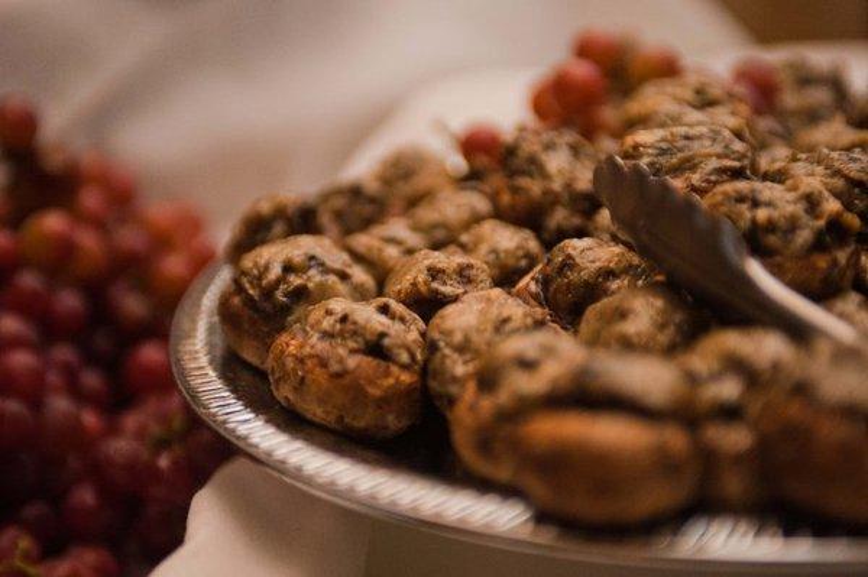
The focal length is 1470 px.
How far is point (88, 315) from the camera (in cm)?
55.0
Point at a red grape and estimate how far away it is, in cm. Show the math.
Pixel: (47, 239)
Edges: (33, 266), (60, 208)
Size in the image = √((60 − 33)² + (266 − 208)²) = 64 px
Actual size ≈ 2.3 cm
Distance = focal length × actual size / size in the image = 1470 × 2.3 / 64 = 52.8 cm
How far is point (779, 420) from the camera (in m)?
0.34
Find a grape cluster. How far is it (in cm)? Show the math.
Pixel: (598, 80)
Edges: (534, 113), (664, 46)
Size in the image = √((664 − 534)² + (113 − 46)²) = 146 px
Actual size ≈ 5.9 cm
Distance = focal length × actual size / size in the image = 1470 × 5.9 / 146 = 59.4 cm
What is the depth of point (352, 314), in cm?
38.8
